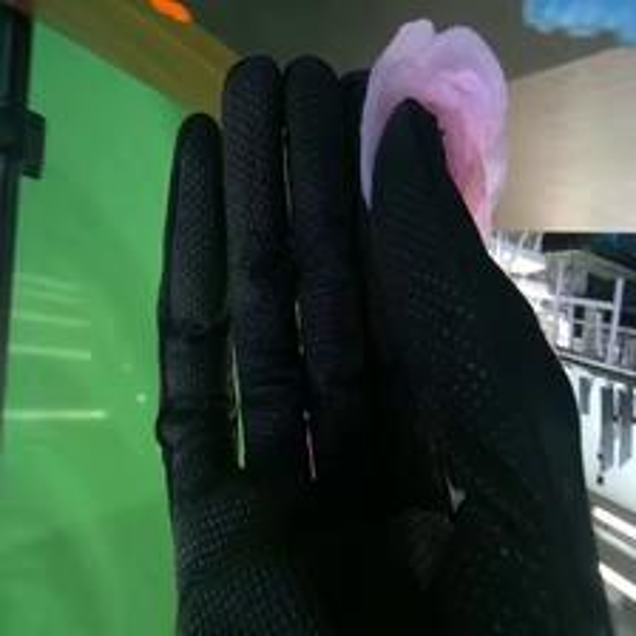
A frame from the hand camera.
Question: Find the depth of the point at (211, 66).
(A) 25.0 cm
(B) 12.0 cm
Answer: A

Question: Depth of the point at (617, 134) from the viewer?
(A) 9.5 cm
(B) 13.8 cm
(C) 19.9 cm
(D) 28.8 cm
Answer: C

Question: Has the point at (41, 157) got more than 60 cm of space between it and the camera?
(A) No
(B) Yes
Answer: A

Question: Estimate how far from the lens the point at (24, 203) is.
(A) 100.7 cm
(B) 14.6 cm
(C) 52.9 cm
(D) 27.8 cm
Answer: D

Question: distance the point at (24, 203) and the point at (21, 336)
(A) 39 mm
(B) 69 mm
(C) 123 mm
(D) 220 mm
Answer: B

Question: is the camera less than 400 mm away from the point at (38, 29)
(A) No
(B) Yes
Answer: B

